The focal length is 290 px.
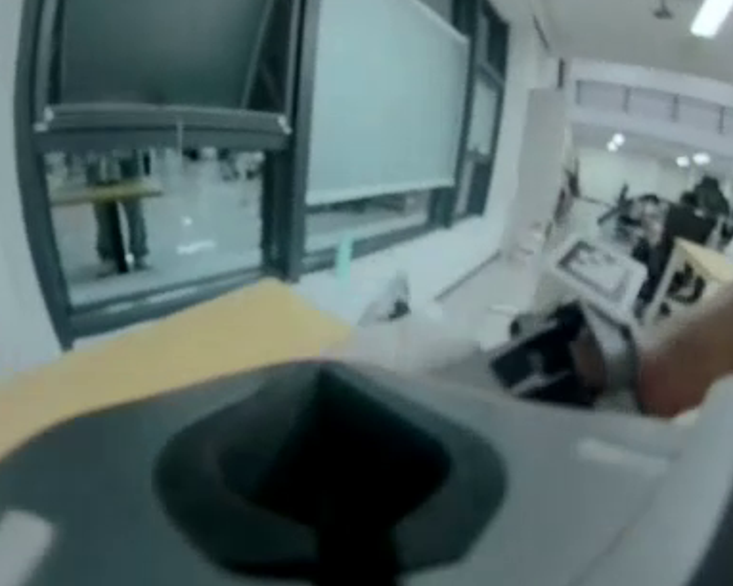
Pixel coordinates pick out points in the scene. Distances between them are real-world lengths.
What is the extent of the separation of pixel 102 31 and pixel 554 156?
329.2 centimetres

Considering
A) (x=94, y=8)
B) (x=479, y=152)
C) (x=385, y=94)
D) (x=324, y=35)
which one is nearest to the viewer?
(x=94, y=8)

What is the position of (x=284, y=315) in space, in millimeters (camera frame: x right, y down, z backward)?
(-152, 45, -534)

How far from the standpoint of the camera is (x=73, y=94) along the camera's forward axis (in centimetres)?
49.2

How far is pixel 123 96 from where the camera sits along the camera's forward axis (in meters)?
0.61

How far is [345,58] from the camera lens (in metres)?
1.01

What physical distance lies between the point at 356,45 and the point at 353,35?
0.162ft

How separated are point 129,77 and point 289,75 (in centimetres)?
59.1

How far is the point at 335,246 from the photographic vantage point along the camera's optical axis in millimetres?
1602

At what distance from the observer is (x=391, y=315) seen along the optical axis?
1341 mm

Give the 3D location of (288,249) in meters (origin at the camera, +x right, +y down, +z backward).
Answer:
(-0.334, -0.178, -1.195)

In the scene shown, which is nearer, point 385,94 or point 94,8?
point 94,8

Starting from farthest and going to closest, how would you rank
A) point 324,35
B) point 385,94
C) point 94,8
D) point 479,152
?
point 479,152 > point 385,94 > point 324,35 > point 94,8

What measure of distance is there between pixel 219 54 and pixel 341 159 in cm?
72.1

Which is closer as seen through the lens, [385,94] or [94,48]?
[94,48]

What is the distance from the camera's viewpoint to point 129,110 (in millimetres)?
522

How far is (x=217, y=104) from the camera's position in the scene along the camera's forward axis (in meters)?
0.87

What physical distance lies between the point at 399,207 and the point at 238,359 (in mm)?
2861

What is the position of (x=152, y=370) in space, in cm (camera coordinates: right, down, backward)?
(-30.3, 13.0, -36.2)

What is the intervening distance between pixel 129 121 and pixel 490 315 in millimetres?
2126

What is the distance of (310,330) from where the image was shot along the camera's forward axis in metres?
0.51

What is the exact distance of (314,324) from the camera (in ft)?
1.72

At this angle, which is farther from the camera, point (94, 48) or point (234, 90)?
point (234, 90)
